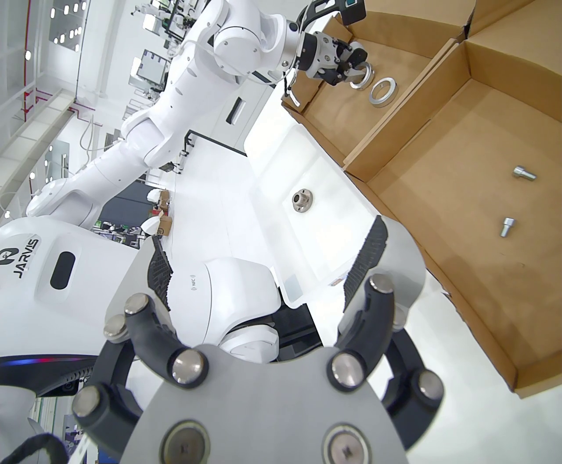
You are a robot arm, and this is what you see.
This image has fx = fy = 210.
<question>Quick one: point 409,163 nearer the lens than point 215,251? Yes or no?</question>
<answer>yes</answer>
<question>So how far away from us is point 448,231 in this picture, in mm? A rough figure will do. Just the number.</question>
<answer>262</answer>
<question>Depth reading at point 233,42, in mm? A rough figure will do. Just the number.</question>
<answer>300</answer>
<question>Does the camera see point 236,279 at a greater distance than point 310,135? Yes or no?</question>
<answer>yes</answer>
